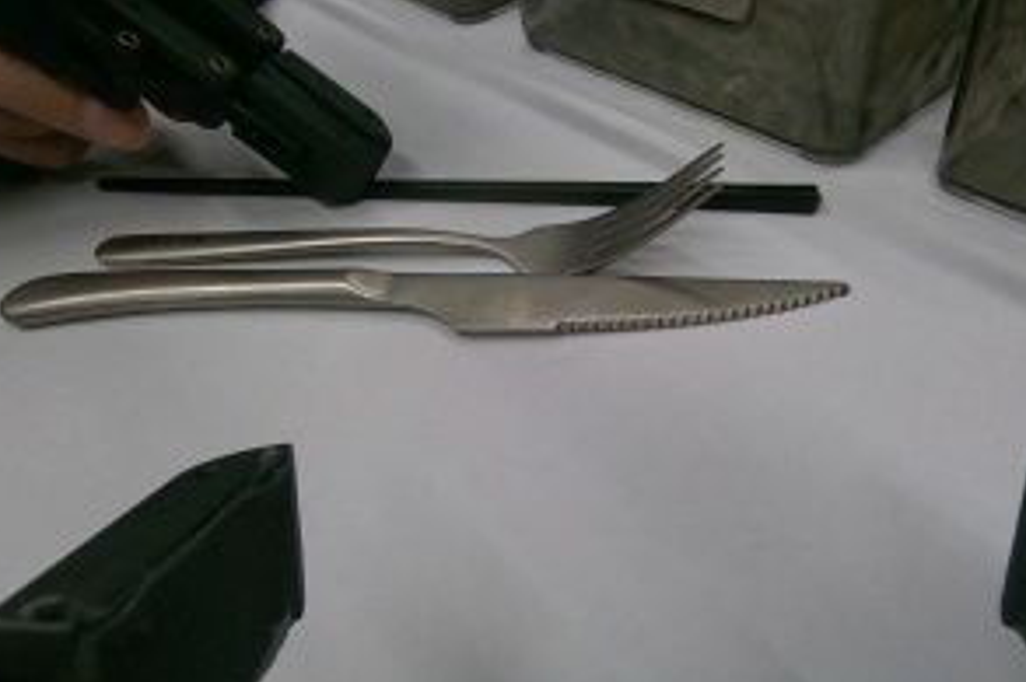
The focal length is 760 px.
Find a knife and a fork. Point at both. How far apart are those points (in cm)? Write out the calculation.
Knife: pixel (484, 302), depth: about 19.4 cm
Fork: pixel (562, 250), depth: about 20.4 cm
Offset in the image plane: about 2.5 cm
Depth offset = 20.4 - 19.4 = 1.0 cm
Total distance = sqrt(offset in the image plane^2 + depth offset^2) = sqrt(2.5^2 + 1.0^2) = 2.7 cm
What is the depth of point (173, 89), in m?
0.213
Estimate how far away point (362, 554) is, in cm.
15.4
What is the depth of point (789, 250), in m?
0.198
